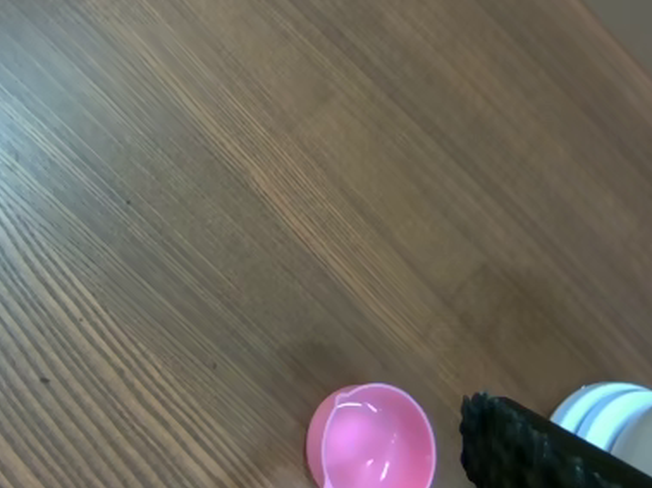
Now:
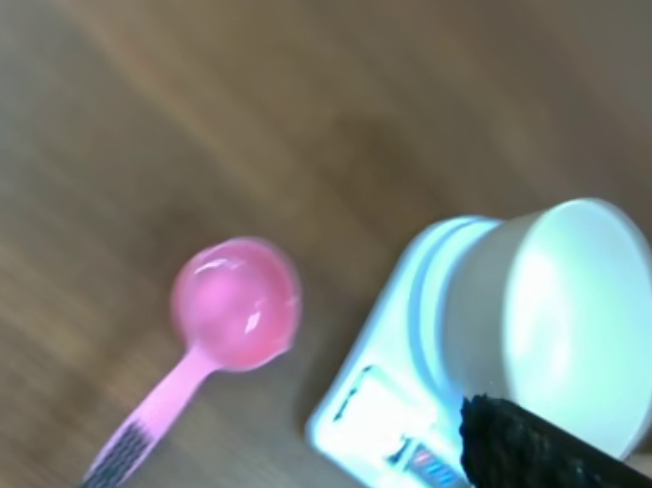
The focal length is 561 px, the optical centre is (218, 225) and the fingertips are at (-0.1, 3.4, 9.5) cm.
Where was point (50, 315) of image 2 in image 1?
[192, 433]
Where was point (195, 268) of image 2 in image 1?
[332, 407]
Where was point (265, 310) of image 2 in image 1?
[399, 461]
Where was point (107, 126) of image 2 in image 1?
[259, 261]
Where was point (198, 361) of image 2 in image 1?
out of view
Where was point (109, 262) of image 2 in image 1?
[249, 388]
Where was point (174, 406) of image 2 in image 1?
out of view
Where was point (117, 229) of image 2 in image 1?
[259, 357]
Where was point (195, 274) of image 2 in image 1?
[331, 412]
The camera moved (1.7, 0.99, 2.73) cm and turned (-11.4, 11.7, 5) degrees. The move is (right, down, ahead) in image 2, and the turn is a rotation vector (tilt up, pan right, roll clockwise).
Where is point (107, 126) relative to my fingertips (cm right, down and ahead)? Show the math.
In image 1: (259, 261)
Lens distortion: small
Without the rotation = (259, 261) rotated by (11.4, -11.7, -5) degrees = (142, 150)
Parallax in x = 142 - 107 = 35 px
Pixels from centre = 142 - 218 = -76 px
Depth = (focal length * move right - pixels from centre * move ahead) / parallax = (561 * 1.7 - (-76) * 2.73) / 35 = (953.7 - (-207.48)) / 35 = 1161.18 / 35 = 33.2 cm
Right of the camera = (x - centre x) * depth / focal length = (107 - 218) * 33.2 / 561 = -6.6 cm
Down from the camera = (y - centre y) * depth / focal length = (126 - 225) * 33.2 / 561 = -5.9 cm
From the fingertips = (right, down, depth) - fingertips = (-6.6, -5.9, 33.2) - (-0.1, 3.4, 9.5) = (-6.5, -9.3, 23.7) cm
Would the fingertips close on that exact spot? no
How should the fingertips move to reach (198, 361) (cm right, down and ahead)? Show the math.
In image 1: out of view, so can't triangulate
Depth ≈ 29.8 cm
Right of the camera = (x - centre x) * depth / focal length = (198 - 218) * 29.8 / 561 = -1.1 cm
Down from the camera = (y - centre y) * depth / focal length = (361 - 225) * 29.8 / 561 = 7.2 cm
From the fingertips = (right, down, depth) - fingertips = (-1.1, 7.2, 29.8) - (-0.1, 3.4, 9.5) = (-1.0, 3.8, 20.3) cm
Would the fingertips close on that exact spot? no
